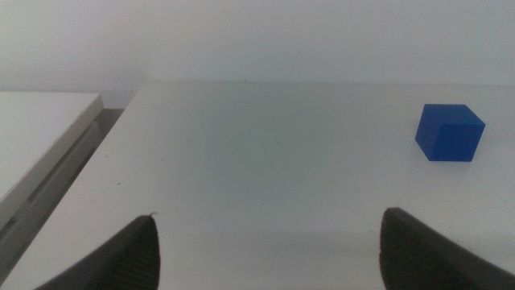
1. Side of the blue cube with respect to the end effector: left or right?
right
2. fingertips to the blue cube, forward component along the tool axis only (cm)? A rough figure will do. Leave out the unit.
28
